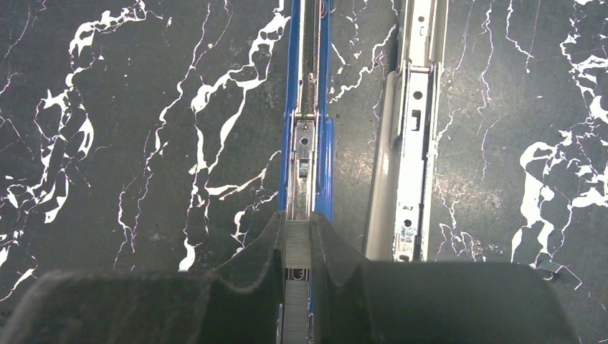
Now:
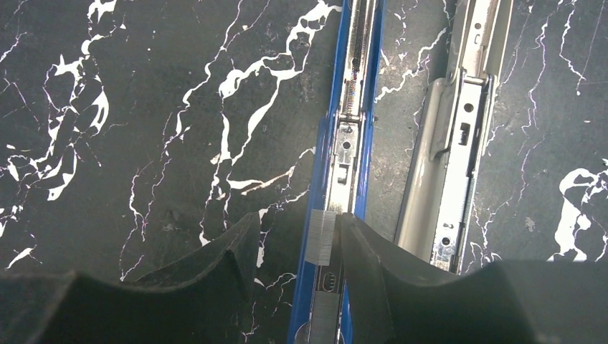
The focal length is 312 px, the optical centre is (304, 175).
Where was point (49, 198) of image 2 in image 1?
[46, 220]
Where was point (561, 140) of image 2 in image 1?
[516, 117]
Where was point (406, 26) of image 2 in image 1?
[358, 27]
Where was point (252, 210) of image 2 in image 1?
[230, 213]
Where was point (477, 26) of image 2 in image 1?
[420, 19]
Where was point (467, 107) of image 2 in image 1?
[416, 94]
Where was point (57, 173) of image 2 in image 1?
[51, 197]
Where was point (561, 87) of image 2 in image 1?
[510, 67]
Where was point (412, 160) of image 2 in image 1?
[376, 151]
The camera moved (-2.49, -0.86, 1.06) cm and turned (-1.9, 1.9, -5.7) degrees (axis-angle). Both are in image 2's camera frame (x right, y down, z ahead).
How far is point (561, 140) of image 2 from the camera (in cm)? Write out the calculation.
Same point in image 1: (516, 117)
Lens distortion: small
With the camera's turn undone = (516, 117) rotated by (1.9, -1.9, 5.7) degrees = (507, 128)
Shift in x = 507 − 561 = -54 px
Pixels from centre = 507 − 304 = 203 px
Depth = (focal length × move right − pixels from centre × move ahead) / shift = (312 × (-2.49) − 203 × 1.06) / (-54) = (-776.88 − 215.18) / (-54) = -992.06 / (-54) = 18.4 cm
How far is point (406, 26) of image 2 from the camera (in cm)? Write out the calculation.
Same point in image 1: (358, 27)
Lens distortion: small
With the camera's turn undone = (358, 27) rotated by (1.9, -1.9, 5.7) degrees = (363, 21)
Shift in x = 363 − 406 = -43 px
Pixels from centre = 363 − 304 = 59 px
Depth = (focal length × move right − pixels from centre × move ahead) / shift = (312 × (-2.49) − 59 × 1.06) / (-43) = (-776.88 − 62.54) / (-43) = -839.42 / (-43) = 19.5 cm
